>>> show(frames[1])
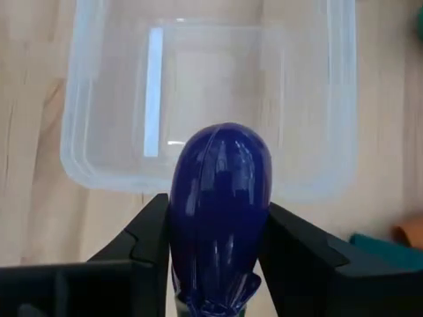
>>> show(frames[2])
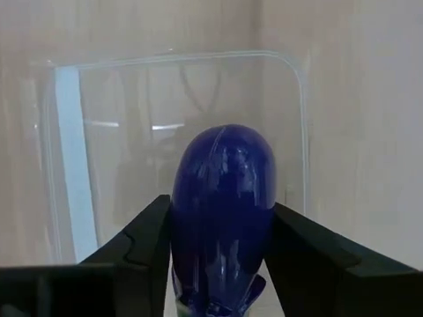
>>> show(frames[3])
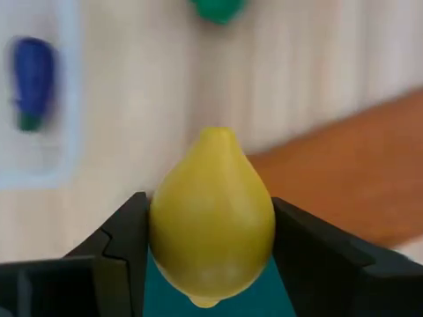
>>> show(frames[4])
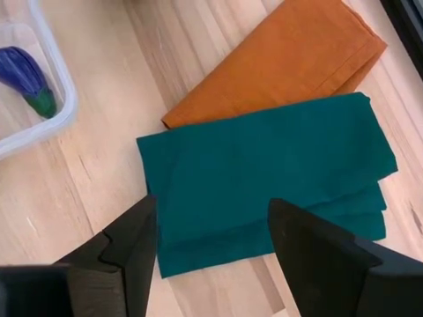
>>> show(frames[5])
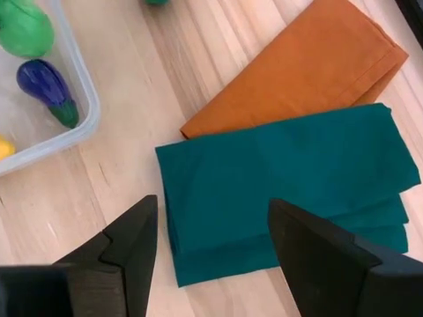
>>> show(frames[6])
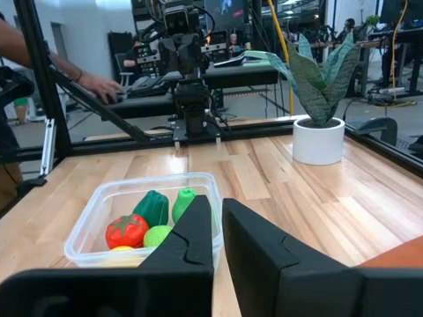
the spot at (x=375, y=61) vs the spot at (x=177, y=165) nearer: the spot at (x=177, y=165)
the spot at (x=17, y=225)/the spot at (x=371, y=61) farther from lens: the spot at (x=371, y=61)
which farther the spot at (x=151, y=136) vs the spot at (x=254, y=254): the spot at (x=151, y=136)
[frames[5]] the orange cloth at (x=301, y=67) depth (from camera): 31.0 centimeters
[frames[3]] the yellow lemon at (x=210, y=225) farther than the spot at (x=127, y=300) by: 2.2 centimeters
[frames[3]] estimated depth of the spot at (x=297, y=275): 9.0 centimeters
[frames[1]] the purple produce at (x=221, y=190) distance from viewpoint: 8.2 centimeters
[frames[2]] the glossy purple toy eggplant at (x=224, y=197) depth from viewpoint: 8.2 centimeters
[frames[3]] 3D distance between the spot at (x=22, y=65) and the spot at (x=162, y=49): 11.0 centimeters
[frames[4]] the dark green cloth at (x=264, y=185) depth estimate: 27.6 centimeters
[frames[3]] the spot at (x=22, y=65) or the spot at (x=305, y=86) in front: the spot at (x=22, y=65)
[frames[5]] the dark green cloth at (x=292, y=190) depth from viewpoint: 27.9 centimeters
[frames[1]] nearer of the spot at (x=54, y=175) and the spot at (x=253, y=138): the spot at (x=253, y=138)
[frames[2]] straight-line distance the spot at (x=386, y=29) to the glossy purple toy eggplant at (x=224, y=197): 10.8 centimeters
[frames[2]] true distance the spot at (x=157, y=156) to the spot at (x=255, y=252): 6.5 centimeters
